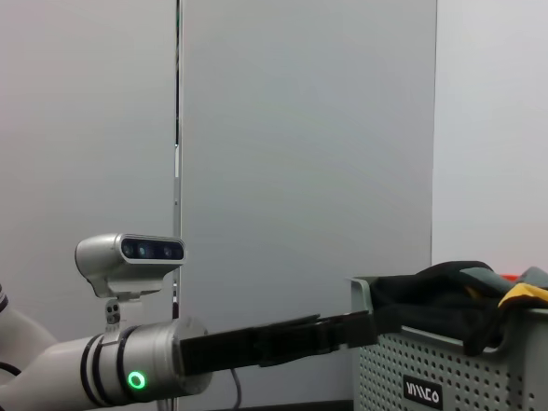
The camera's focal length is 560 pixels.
Q1. From where this photo was taken, how far away is point (x=71, y=48)? Answer in millimetres. Use a full sentence.
A1. The camera is separated from point (x=71, y=48) by 710 mm.

Q2. 900 mm — is the storage box at (x=470, y=384) closer than that to the camera?
A2. Yes

Q3. So how far is the storage box at (x=470, y=384) from point (x=487, y=133)? Answer in millimetres. Use a full sentence.
A3. The actual distance between the storage box at (x=470, y=384) and point (x=487, y=133) is close to 409 mm.

Q4. distance camera point (x=419, y=66)
Answer in millimetres. Use a full sentence.
A4. Point (x=419, y=66) appears at a camera distance of 836 mm.

Q5. what's the real distance point (x=46, y=272) to point (x=265, y=99)
Answer in millimetres. Use a full sentence.
A5. The distance from point (x=46, y=272) to point (x=265, y=99) is 357 mm.

Q6. What is the true 3D distance from point (x=419, y=66) to point (x=71, y=48)? Answer in millimetres. Use a full sentence.
A6. Taking depth into account, point (x=419, y=66) and point (x=71, y=48) are 482 mm apart.

Q7. Measure point (x=35, y=77) to point (x=250, y=375), straight line. Answer in millimetres. Use a full sentence.
A7. distance from point (x=35, y=77) to point (x=250, y=375) is roughly 467 mm

